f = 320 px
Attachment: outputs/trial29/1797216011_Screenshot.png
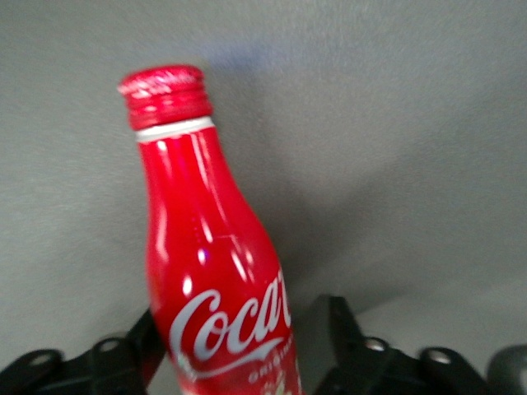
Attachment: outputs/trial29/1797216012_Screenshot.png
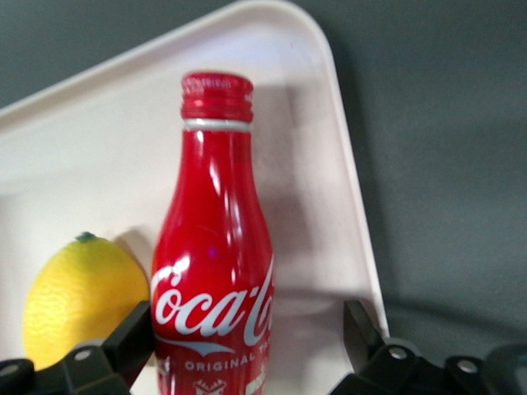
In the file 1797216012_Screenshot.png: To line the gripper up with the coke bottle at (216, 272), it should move 0.01 metres left and 0.03 metres up.
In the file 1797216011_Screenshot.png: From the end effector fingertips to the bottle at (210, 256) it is 0.07 metres.
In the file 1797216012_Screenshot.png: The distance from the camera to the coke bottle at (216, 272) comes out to 0.12 metres.
